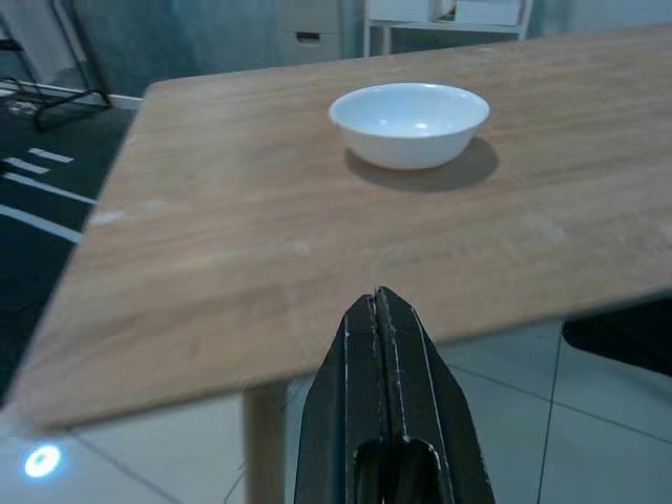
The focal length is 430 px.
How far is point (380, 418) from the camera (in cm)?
6.7
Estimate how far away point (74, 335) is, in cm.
24.0
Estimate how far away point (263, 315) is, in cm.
24.2
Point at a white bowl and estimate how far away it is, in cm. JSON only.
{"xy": [400, 126], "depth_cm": 43.7}
